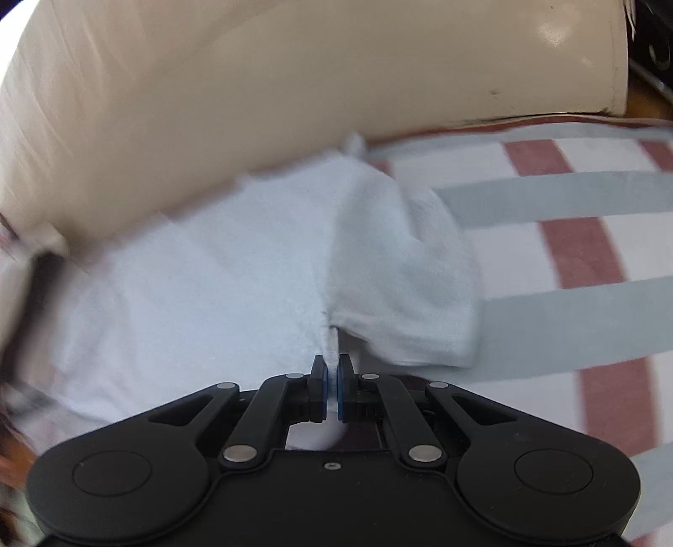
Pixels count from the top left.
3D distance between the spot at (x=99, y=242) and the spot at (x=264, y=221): 18 in.
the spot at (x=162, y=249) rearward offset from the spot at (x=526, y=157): 5 in.
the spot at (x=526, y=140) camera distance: 11 in.
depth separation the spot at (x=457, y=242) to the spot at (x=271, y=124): 6 in.
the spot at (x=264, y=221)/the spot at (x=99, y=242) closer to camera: The spot at (x=264, y=221).
